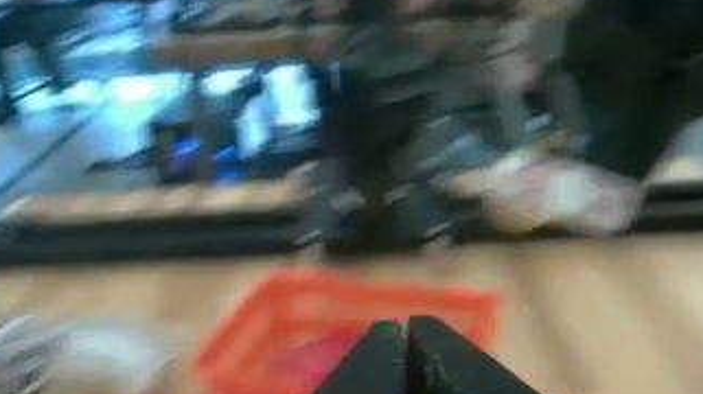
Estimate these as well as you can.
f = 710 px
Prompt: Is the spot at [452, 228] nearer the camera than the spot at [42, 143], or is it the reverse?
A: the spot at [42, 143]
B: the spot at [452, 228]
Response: B

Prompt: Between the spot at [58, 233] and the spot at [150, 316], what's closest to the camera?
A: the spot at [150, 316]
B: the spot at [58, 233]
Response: A

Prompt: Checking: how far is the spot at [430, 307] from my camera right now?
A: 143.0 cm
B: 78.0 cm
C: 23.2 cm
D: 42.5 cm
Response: D

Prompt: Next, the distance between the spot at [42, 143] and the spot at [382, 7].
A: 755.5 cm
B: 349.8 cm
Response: B

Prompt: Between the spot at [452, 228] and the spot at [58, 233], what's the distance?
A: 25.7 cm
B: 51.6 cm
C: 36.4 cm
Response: C

